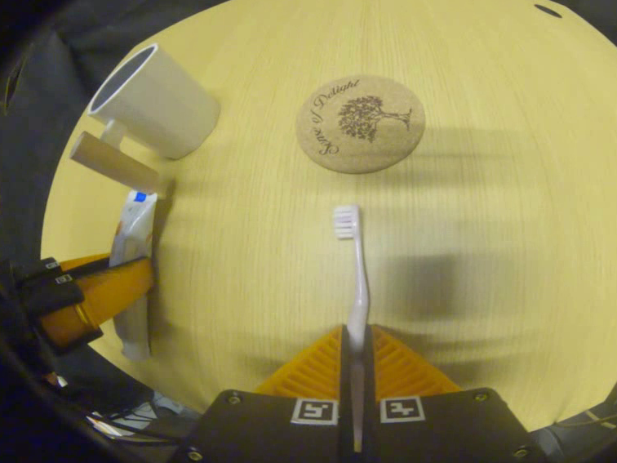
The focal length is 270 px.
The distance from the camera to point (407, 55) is 6.4 in.
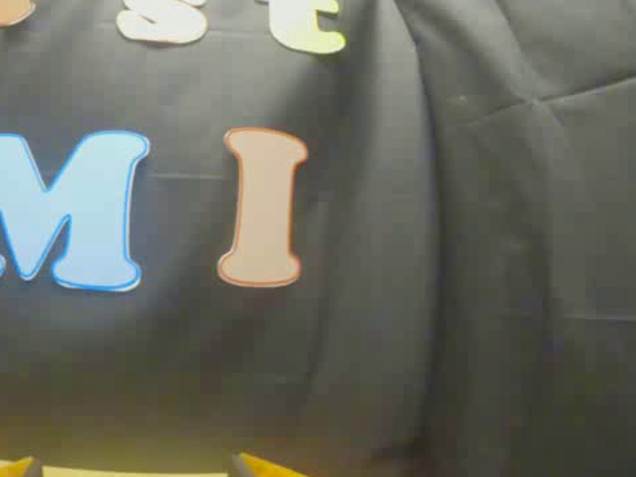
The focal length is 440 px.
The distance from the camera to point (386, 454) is 29.0 in.
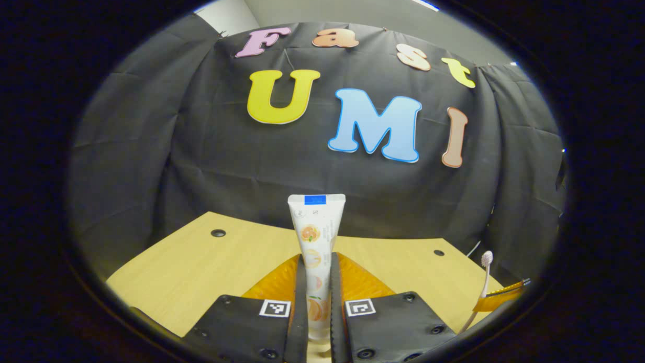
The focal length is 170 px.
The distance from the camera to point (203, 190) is 28.0 in.
